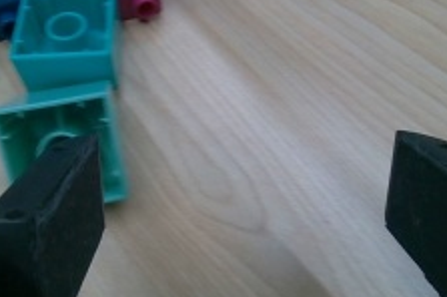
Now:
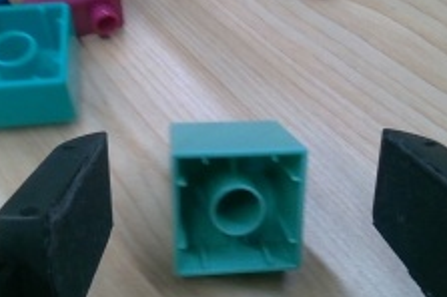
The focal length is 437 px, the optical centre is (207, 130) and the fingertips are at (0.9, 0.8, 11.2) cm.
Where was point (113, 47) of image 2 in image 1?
[151, 30]
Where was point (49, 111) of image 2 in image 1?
[95, 80]
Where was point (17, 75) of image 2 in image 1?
[69, 47]
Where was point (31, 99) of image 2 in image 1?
[80, 68]
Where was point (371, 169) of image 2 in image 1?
[384, 156]
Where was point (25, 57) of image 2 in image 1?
[76, 33]
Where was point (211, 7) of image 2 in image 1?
out of view
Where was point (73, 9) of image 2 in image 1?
out of view
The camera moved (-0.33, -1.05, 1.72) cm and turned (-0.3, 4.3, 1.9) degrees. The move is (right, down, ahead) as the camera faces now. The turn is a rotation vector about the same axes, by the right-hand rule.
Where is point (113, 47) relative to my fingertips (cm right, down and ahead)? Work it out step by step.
Same point in image 1: (151, 30)
Lens distortion: small
With the camera's turn undone = (151, 30) rotated by (0.3, -4.3, -1.9) degrees = (114, 29)
Disparity in y = 29 - 47 = -18 px
Pixels from centre = 29 - 130 = -101 px
Depth = (focal length * move down - pixels from centre * move ahead) / disparity = (437 * (-1.05) - (-101) * 1.72) / (-18) = (-458.85 - (-173.72)) / (-18) = -285.13 / (-18) = 15.8 cm
Right of the camera = (x - centre x) * depth / focal length = (113 - 207) * 15.8 / 437 = -3.4 cm
Down from the camera = (y - centre y) * depth / focal length = (47 - 130) * 15.8 / 437 = -3.0 cm
From the fingertips = (right, down, depth) - fingertips = (-3.4, -3.0, 15.8) - (0.9, 0.8, 11.2) = (-4.3, -3.8, 4.6) cm
Between the fingers? no
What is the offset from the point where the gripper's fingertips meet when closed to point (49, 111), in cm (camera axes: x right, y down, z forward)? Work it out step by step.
Same point in image 1: (95, 80)
Lens distortion: small
With the camera's turn undone = (95, 80) rotated by (0.3, -4.3, -1.9) degrees = (58, 81)
Disparity in y = 81 - 111 = -30 px
Pixels from centre = 81 - 130 = -49 px
Depth = (focal length * move down - pixels from centre * move ahead) / disparity = (437 * (-1.05) - (-49) * 1.72) / (-30) = (-458.85 - (-84.28)) / (-30) = -374.57 / (-30) = 12.5 cm
Right of the camera = (x - centre x) * depth / focal length = (49 - 207) * 12.5 / 437 = -4.5 cm
Down from the camera = (y - centre y) * depth / focal length = (111 - 130) * 12.5 / 437 = -0.5 cm
From the fingertips = (right, down, depth) - fingertips = (-4.5, -0.5, 12.5) - (0.9, 0.8, 11.2) = (-5.4, -1.3, 1.3) cm
Between the fingers? no
